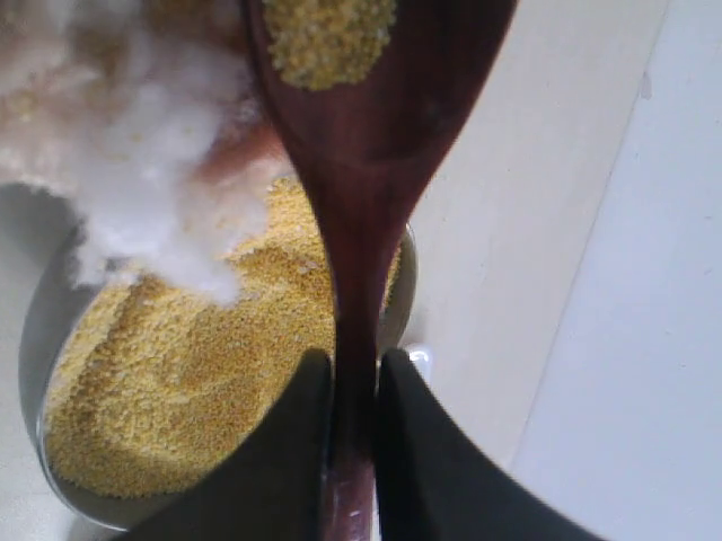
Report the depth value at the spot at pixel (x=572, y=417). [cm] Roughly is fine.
about 68 centimeters

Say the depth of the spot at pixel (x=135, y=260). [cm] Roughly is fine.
about 16 centimeters

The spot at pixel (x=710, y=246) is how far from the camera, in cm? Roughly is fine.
about 47 centimeters

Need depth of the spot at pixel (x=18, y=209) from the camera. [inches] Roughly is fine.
about 8 inches

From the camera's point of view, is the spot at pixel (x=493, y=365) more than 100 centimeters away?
no

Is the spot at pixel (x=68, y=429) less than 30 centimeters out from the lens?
yes

